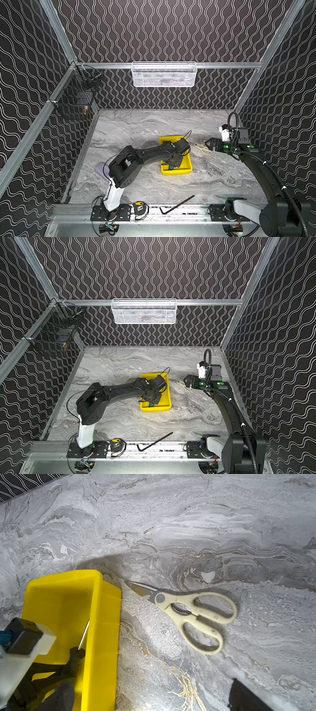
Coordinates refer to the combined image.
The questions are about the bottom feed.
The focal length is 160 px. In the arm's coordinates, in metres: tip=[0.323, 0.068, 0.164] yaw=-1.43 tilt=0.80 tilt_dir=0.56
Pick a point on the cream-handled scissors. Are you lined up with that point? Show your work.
Cream-handled scissors: pixel (193, 612)
Going straight down, the gripper lands at: (192, 662)
Error right in the image: about 0.008 m
Error up in the image: about 0.068 m
Image right, in the arm's axes = (cos(yaw), sin(yaw)) = (cos(-1.43), sin(-1.43)) = (0.140, -0.990)
Image up, in the arm's axes = (-sin(yaw), cos(yaw)) = (0.990, 0.140)
Move = error right * image right + error up * image up = 0.008 * (0.140, -0.990) + 0.068 * (0.990, 0.140) = (0.068, 0.002) m
New position = tip + move = (0.323, 0.068) + (0.068, 0.002) = (0.391, 0.070) m
Length of the move = sqrt(0.068^2 + 0.002^2) = 0.068 m
Lined up (within 0.02 m)? 0.068 >= 0.02, so no
